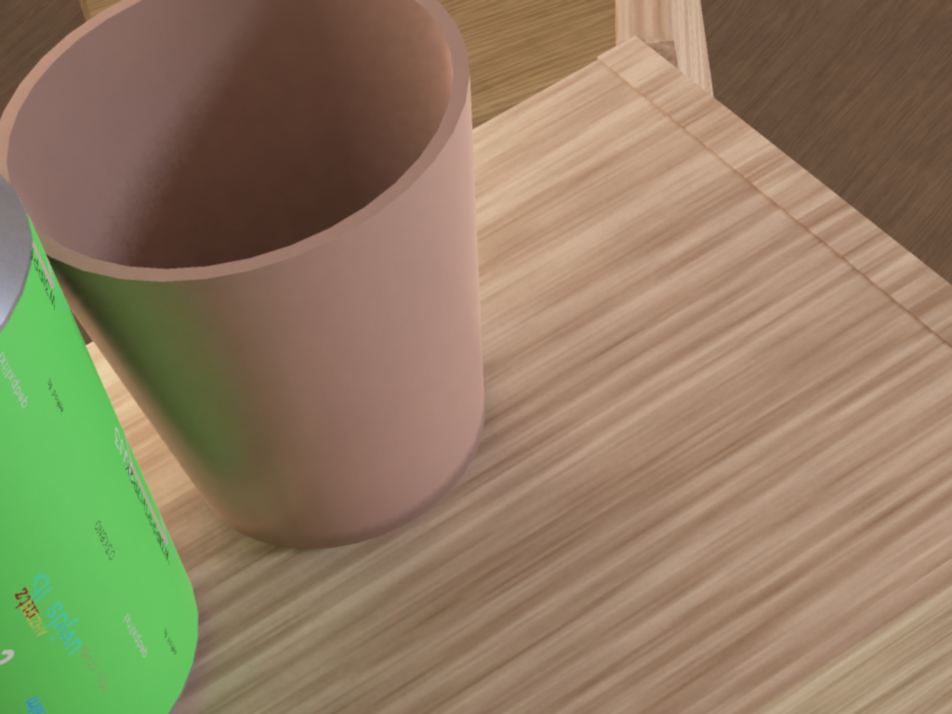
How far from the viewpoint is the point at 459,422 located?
1.461 feet

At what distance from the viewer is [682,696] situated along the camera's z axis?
0.41 meters

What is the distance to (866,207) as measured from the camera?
2273mm

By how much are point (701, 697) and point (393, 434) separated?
7.5 centimetres

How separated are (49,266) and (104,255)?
2.52 inches

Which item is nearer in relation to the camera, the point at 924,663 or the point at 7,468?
the point at 7,468

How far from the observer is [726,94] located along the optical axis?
7.972 ft

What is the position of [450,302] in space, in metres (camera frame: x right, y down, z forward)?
(-0.005, -0.010, 0.419)

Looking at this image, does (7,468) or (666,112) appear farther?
(666,112)

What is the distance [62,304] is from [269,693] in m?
0.09

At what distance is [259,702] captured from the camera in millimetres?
428

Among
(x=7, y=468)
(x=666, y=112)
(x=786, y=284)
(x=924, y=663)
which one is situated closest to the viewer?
(x=7, y=468)

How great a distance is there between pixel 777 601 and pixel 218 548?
4.46 inches

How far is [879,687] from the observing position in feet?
1.40

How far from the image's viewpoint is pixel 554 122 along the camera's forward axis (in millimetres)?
528

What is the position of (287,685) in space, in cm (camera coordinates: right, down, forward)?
(-3.6, 6.2, 42.9)

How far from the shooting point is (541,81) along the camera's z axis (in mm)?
1774

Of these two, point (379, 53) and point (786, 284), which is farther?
point (786, 284)

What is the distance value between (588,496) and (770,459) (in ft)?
0.12

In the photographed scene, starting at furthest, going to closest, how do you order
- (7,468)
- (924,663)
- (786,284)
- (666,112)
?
(666,112) > (786,284) > (924,663) > (7,468)

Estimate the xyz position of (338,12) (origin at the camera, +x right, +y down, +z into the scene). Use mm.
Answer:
(-26, -67, 439)

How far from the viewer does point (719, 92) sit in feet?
7.99

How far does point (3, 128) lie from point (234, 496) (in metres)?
0.08
